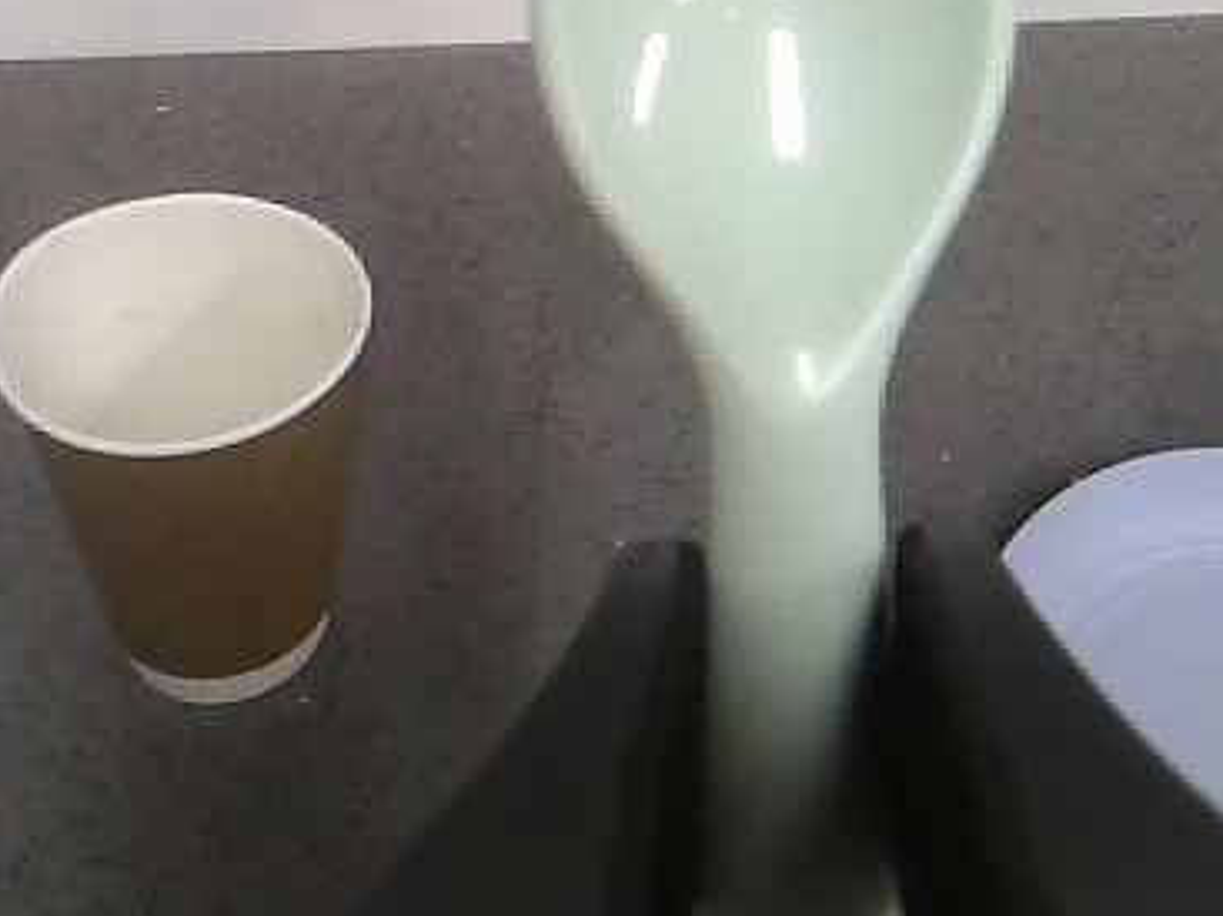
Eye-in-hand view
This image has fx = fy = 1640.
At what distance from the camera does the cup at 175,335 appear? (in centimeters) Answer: The cup at 175,335 sits 46.3 cm from the camera.
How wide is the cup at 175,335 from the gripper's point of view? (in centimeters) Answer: The physical width of the cup at 175,335 comes out to 7.7 cm.
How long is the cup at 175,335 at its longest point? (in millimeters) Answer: The overall length of the cup at 175,335 works out to 133 mm.
